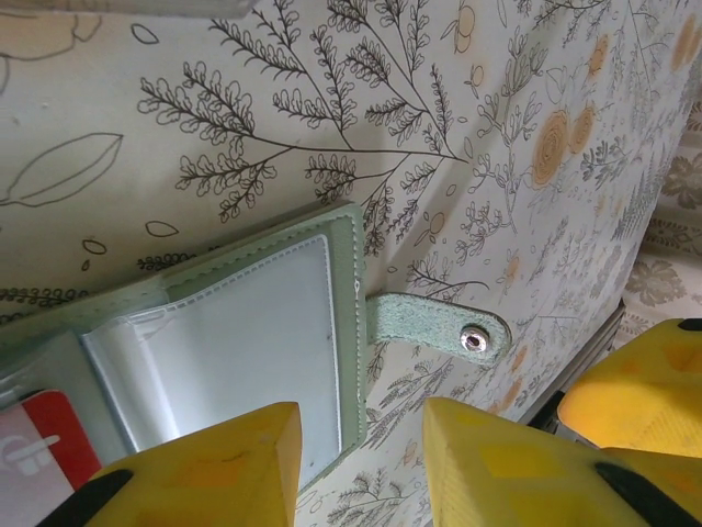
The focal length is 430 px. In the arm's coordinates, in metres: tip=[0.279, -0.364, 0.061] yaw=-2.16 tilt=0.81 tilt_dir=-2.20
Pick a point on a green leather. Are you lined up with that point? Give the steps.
Green leather: pixel (412, 318)
Where the gripper would land if lowered vertically: (265, 349)
Offset right in the image ≈ 0.057 m
Offset up in the image ≈ -0.016 m (as if seen from straight overhead; perspective puts the point's pixel above the landing spot)
Image right, in the arm's axes = (cos(yaw), sin(yaw)) = (cos(-2.16), sin(-2.16)) = (-0.556, -0.831)
Image up, in the arm's axes = (-sin(yaw), cos(yaw)) = (0.831, -0.556)
Move = offset right × image right + offset up × image up = 0.057 × (-0.556, -0.831) + (-0.016) × (0.831, -0.556) = (-0.045, -0.038) m
New position = tip + move = (0.279, -0.364) + (-0.045, -0.038) = (0.234, -0.402) m
Length of the move = √((-0.045)² + (-0.038)²) = 0.059 m
Lined up (within 0.02 m)? 0.059 ≥ 0.02, so no
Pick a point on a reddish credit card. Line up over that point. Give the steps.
Reddish credit card: pixel (47, 455)
Where the gripper would land if lowered vertically: (265, 349)
Offset right in the image ≈ -0.050 m
Offset up in the image ≈ 0.007 m (as if seen from straight overhead; perspective puts the point's pixel below the landing spot)
Image right, in the arm's axes = (cos(yaw), sin(yaw)) = (cos(-2.16), sin(-2.16)) = (-0.556, -0.831)
Image up, in the arm's axes = (-sin(yaw), cos(yaw)) = (0.831, -0.556)
Move = offset right × image right + offset up × image up = -0.050 × (-0.556, -0.831) + 0.007 × (0.831, -0.556) = (0.034, 0.038) m
New position = tip + move = (0.279, -0.364) + (0.034, 0.038) = (0.313, -0.326) m
Length of the move = √(0.034² + 0.038²) = 0.051 m
Lined up to begin with (within 0.02 m)? 0.051 ≥ 0.02, so no
